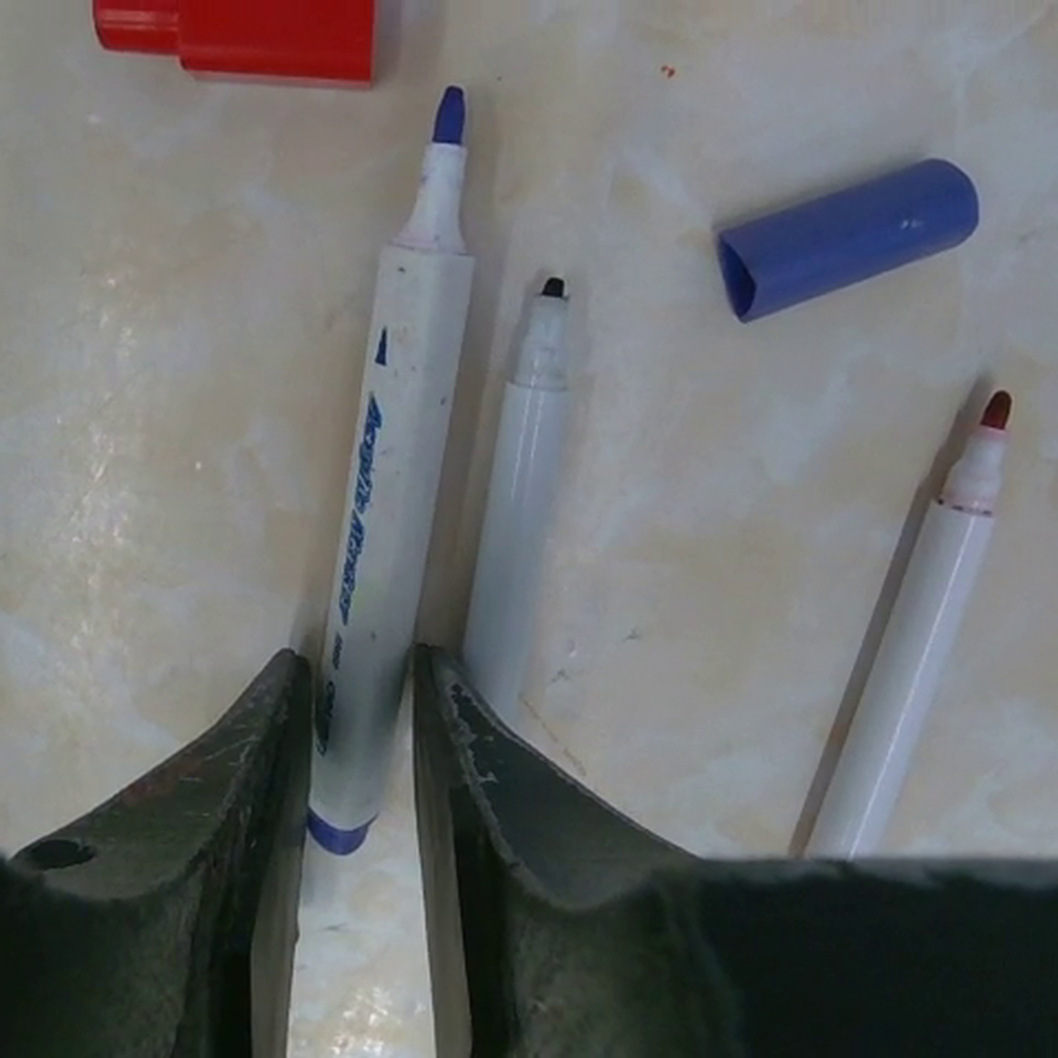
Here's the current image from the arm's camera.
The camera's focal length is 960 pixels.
If the frame were rotated by two half-turns, where would the black-tipped white marker at column 523, row 497 sit relative to the red-tipped white marker at column 909, row 640, left or right?
1: right
2: left
-> 2
If this image were projected onto a thin translucent screen, which side of the red-tipped white marker at column 909, row 640 would the black-tipped white marker at column 523, row 497 seem to be on, left or right, to someone standing behind the screen?
1: right
2: left
-> 1
